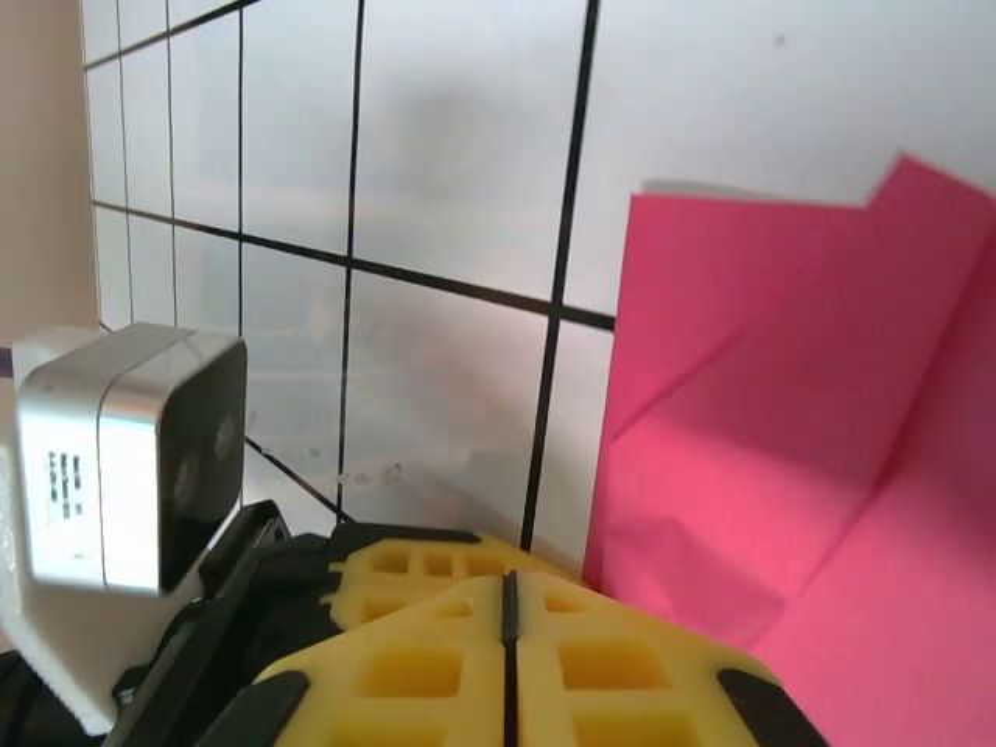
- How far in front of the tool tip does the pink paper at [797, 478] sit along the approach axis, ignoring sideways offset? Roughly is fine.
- roughly 0.03 meters
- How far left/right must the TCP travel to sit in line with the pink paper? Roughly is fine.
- 0.05 meters to the right
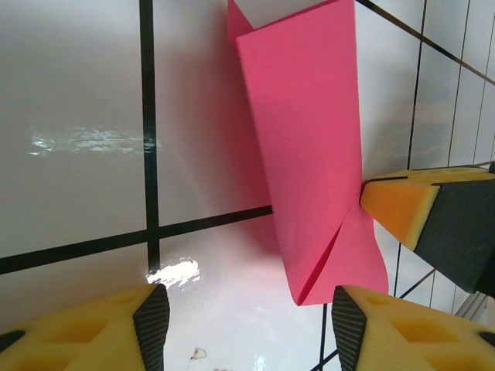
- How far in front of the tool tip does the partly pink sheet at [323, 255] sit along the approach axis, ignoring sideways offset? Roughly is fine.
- roughly 0.04 meters
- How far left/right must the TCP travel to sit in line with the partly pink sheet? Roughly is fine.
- 0.03 meters to the right
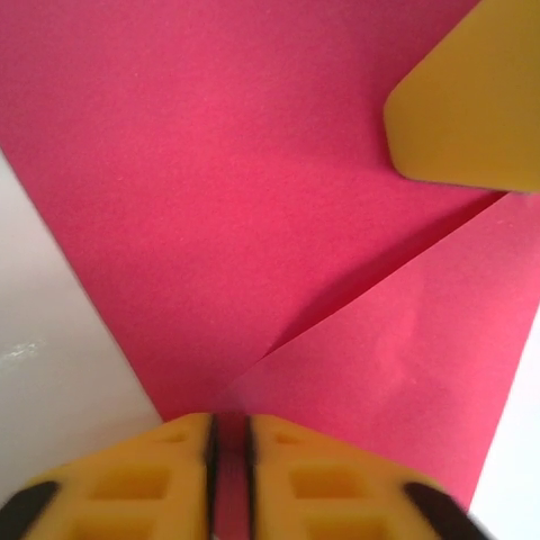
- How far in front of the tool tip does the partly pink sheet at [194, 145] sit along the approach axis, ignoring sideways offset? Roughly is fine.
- roughly 0.04 meters
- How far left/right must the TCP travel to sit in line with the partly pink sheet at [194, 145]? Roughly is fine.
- 0.01 meters to the left
